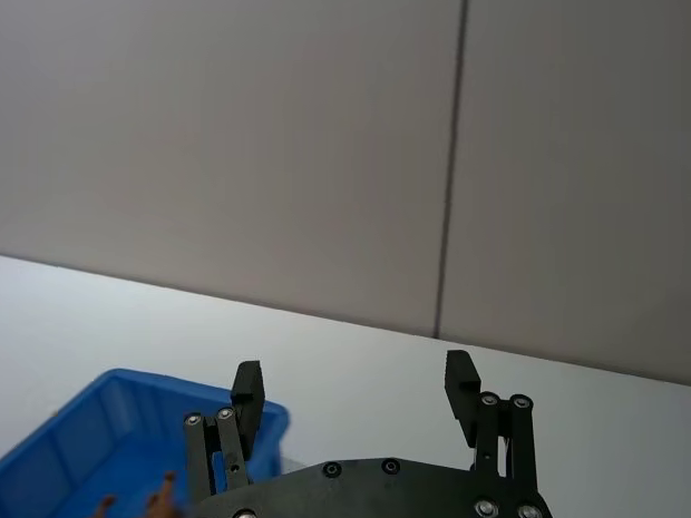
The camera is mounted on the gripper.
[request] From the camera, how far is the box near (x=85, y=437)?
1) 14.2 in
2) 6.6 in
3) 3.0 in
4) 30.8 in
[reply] 1)
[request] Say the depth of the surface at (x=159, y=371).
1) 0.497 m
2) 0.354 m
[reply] 1)
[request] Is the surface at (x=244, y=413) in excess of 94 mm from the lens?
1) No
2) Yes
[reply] 2)
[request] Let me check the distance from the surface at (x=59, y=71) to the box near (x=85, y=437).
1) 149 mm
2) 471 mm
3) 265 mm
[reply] 2)
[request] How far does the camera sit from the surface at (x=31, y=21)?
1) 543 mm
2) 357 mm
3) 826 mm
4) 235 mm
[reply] 1)
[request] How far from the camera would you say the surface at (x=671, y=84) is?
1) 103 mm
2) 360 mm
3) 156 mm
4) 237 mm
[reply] 2)
